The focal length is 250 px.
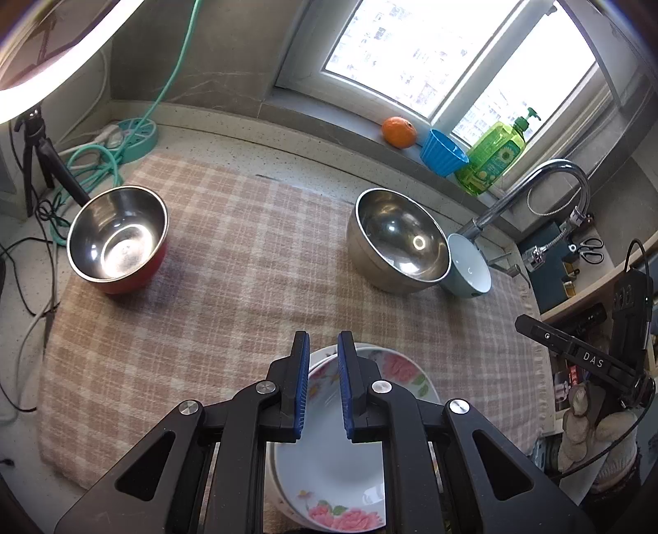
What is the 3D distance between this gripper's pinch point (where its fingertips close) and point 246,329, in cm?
13.6

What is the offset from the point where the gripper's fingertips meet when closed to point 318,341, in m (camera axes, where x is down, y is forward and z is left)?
(0.038, 0.134, 0.006)

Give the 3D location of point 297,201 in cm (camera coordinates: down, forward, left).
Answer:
(-10.3, 35.5, 3.8)

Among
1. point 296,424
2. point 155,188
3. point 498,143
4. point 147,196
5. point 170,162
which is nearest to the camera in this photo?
point 296,424

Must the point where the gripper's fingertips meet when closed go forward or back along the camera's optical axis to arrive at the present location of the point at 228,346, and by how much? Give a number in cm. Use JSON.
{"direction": "forward", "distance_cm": 9.3}

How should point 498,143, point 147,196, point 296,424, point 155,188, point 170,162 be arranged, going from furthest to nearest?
point 498,143 > point 170,162 > point 155,188 > point 147,196 > point 296,424

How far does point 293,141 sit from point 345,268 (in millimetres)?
284

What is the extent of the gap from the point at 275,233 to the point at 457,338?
12.27 inches

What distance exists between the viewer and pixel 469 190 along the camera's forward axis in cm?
54.1

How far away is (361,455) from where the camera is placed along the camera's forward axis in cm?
20.5

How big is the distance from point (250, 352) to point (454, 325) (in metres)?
0.306

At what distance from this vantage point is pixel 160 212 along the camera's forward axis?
0.204 metres

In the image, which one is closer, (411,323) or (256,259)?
(256,259)

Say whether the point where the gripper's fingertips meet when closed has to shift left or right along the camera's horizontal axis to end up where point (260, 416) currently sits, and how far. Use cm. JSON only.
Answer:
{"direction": "left", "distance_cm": 1.9}

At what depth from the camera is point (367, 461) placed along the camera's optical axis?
0.203 metres

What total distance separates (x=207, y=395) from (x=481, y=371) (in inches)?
15.70

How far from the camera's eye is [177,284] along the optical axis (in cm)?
22.9

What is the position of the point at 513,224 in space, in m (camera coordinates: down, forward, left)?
(-0.148, 0.609, -0.584)

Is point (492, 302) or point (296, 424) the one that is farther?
point (492, 302)

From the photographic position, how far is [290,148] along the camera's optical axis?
17.77 inches

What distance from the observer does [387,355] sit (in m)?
0.224

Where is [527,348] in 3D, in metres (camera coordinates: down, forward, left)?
(0.178, 0.435, -0.478)

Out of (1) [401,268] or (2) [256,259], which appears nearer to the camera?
(2) [256,259]

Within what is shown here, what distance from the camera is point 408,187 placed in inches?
20.59

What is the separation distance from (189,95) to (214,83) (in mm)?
59

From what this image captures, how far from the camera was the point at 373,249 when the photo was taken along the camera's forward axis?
0.257 meters

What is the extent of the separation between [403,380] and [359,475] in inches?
4.44
